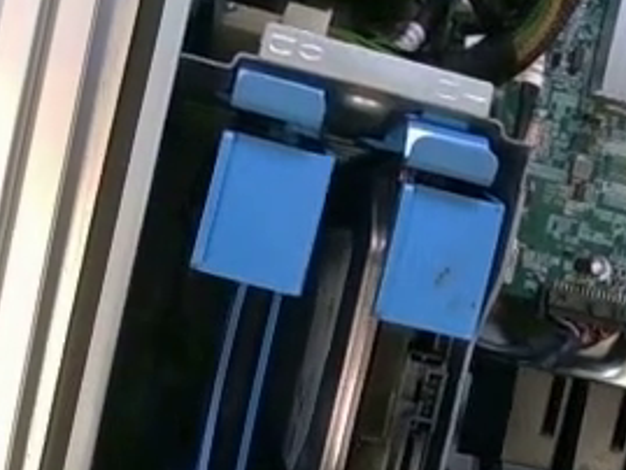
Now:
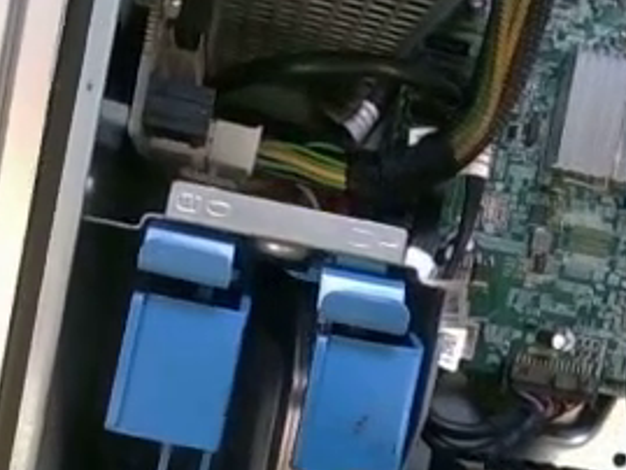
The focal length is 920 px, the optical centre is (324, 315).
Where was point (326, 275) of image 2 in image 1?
[413, 129]
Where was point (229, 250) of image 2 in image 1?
[319, 94]
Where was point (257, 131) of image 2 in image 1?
[326, 15]
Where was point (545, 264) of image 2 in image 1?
[585, 192]
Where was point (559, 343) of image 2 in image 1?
[597, 269]
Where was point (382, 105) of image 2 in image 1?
[429, 27]
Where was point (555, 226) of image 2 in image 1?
[595, 155]
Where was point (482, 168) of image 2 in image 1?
[537, 78]
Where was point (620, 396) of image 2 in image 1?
out of view
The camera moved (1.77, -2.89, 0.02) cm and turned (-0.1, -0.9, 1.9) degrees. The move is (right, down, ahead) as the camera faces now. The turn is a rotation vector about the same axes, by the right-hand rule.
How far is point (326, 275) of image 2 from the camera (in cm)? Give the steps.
Match in image 1: (413, 129)
Lens distortion: small
With the camera's turn undone = (413, 129) rotated by (0.1, 0.9, -1.9) degrees = (421, 124)
Parallax in y = 124 − 275 = -151 px
Pixels from centre = 124 − 315 = -191 px
Depth = (focal length × move down − pixels from centre × move ahead) ÷ parallax = (920 × (-2.89) − (-191) × 0.02) ÷ (-151) = (-2658.8 − (-3.82)) ÷ (-151) = -2654.98 ÷ (-151) = 17.6 cm
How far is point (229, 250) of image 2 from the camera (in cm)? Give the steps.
Match in image 1: (319, 94)
Lens distortion: small
With the camera's turn undone = (319, 94) rotated by (0.1, 0.9, -1.9) degrees = (326, 92)
Parallax in y = 92 − 250 = -158 px
Pixels from centre = 92 − 315 = -223 px
Depth = (focal length × move down − pixels from centre × move ahead) ÷ parallax = (920 × (-2.89) − (-223) × 0.02) ÷ (-158) = (-2658.8 − (-4.46)) ÷ (-158) = -2654.34 ÷ (-158) = 16.8 cm
